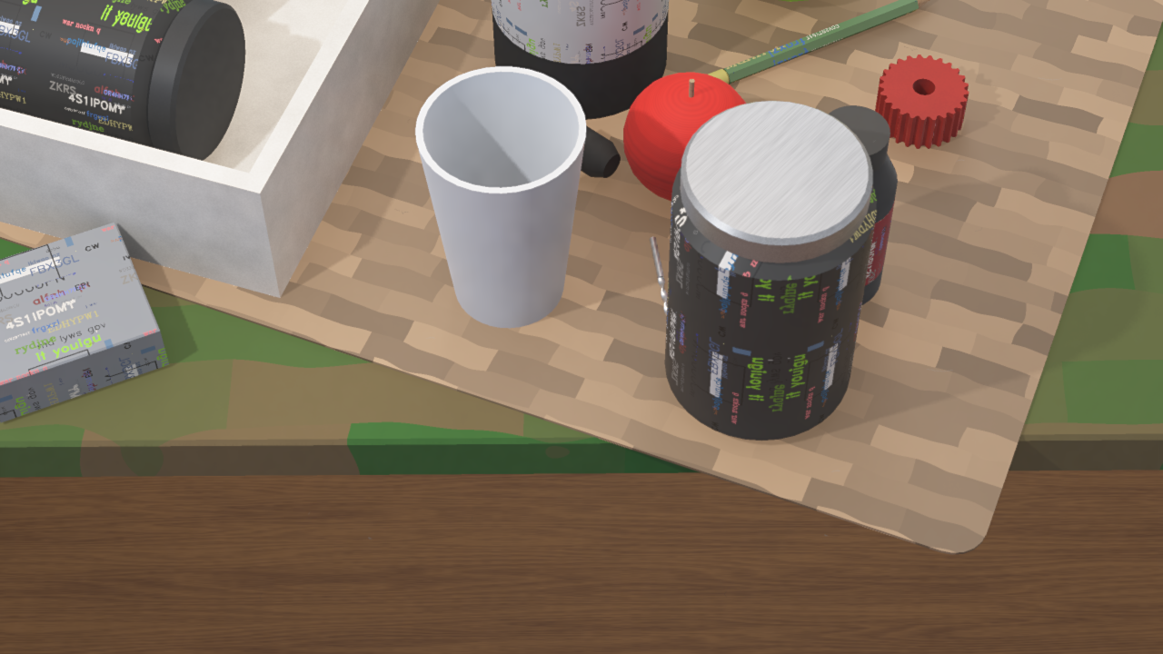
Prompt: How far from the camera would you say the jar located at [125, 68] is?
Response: I'd say 98.4cm.

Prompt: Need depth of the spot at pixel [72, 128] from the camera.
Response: The depth is 96.6cm.

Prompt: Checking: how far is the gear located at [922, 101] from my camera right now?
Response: Looks like 104.6cm.

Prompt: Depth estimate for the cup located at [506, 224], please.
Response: The camera is 91.8cm from the cup located at [506, 224].

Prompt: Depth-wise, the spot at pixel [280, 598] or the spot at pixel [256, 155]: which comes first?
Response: The nearer one is the spot at pixel [256, 155].

